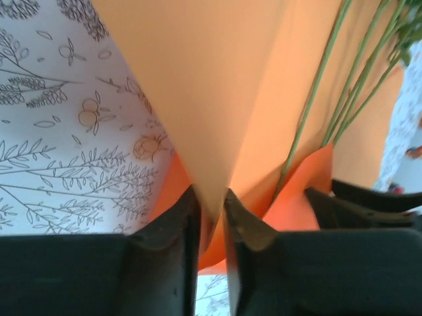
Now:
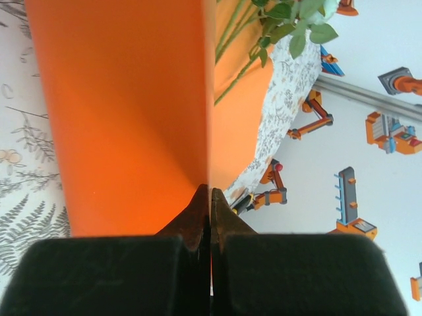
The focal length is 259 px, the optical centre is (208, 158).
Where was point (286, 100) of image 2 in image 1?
[409, 112]
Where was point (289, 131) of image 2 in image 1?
[405, 150]
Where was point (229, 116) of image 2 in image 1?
[366, 125]
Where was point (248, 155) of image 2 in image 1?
[374, 172]
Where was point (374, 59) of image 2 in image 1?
out of view
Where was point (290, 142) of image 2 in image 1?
[409, 162]
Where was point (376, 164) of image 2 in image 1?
out of view
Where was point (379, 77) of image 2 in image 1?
out of view
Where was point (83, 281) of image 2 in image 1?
on the gripper
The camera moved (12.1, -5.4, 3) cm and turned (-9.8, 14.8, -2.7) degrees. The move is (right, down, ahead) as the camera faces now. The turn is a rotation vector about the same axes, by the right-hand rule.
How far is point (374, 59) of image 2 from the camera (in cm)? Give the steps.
Match in image 1: out of view, so can't triangulate
Depth ~ 63.2 cm
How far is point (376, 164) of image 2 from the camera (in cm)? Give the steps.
Match in image 1: out of view, so can't triangulate
Depth ~ 75.6 cm
